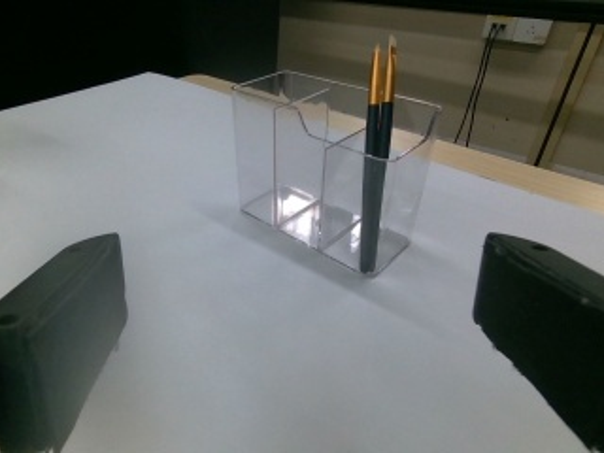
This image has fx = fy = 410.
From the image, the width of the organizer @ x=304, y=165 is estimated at 13.1 centimeters.
